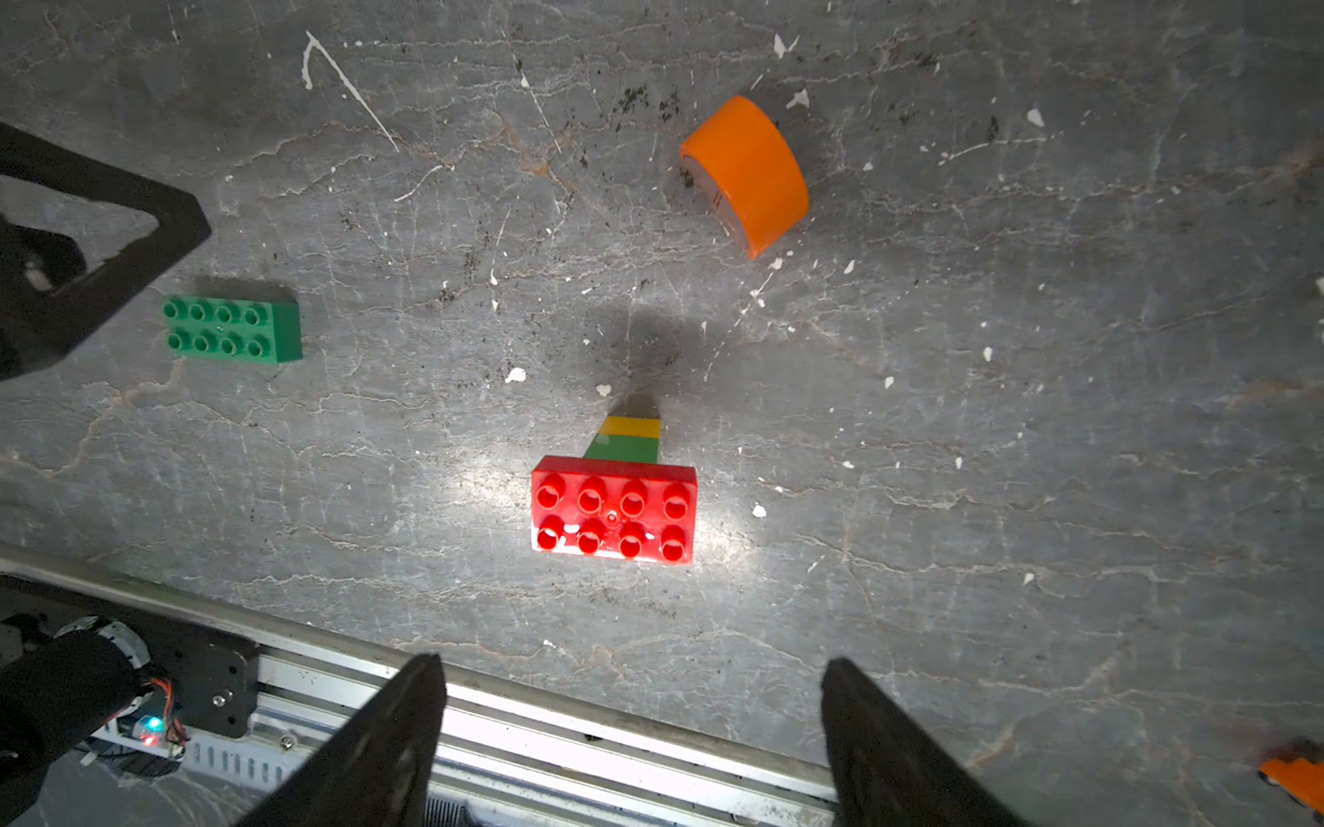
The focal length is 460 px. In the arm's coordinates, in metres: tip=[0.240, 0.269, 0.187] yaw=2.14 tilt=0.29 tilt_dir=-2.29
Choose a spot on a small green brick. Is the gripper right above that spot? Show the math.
Small green brick: at (214, 329)
Where the gripper would land: (659, 513)
Error right in the image ≈ -0.253 m
Error up in the image ≈ 0.063 m
Image right, in the arm's axes = (cos(yaw), sin(yaw)) = (cos(2.14), sin(2.14)) = (-0.539, 0.842)
Image up, in the arm's axes = (-sin(yaw), cos(yaw)) = (-0.842, -0.539)
Move = error right * image right + error up * image up = -0.253 * (-0.539, 0.842) + 0.063 * (-0.842, -0.539) = (0.083, -0.247) m
New position = tip + move = (0.240, 0.269) + (0.083, -0.247) = (0.323, 0.022) m
Length of the move = sqrt(0.083^2 + (-0.247)^2) = 0.261 m
Lined up (within 0.02 m)? 0.261 >= 0.02, so no
